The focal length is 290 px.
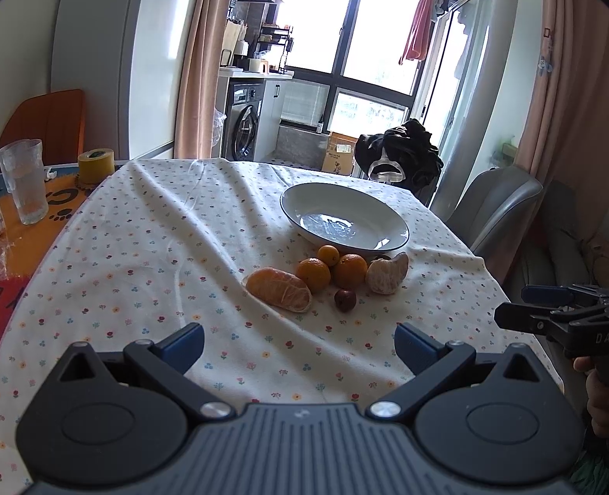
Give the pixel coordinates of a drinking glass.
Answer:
[23, 181]

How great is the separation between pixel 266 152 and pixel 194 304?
255.9 centimetres

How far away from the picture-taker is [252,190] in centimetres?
50.2

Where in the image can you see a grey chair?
(494, 206)

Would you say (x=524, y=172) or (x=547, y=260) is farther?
(x=547, y=260)

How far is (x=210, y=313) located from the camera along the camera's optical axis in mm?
274

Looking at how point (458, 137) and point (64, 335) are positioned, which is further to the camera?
point (458, 137)

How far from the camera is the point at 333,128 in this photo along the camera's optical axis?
2.84 metres

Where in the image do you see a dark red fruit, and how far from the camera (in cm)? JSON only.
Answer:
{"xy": [345, 299], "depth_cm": 31.1}

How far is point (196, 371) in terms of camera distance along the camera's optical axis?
0.710 ft

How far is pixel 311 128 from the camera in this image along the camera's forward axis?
284.5cm

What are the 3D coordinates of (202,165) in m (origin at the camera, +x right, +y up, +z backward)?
(-0.222, 0.181, -0.590)

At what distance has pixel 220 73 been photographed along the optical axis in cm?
140.5

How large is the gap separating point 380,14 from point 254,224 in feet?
9.37

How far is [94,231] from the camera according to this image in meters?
0.33

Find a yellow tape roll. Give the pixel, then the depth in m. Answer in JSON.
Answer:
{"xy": [94, 167], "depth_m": 0.431}

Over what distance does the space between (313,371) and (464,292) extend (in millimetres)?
288

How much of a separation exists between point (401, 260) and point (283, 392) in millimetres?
235

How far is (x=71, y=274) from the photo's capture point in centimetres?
25.6

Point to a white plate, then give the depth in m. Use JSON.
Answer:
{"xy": [323, 199], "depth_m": 0.502}

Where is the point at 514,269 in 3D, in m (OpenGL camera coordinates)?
(1.083, -0.107, -1.207)

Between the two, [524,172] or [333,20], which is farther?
[333,20]
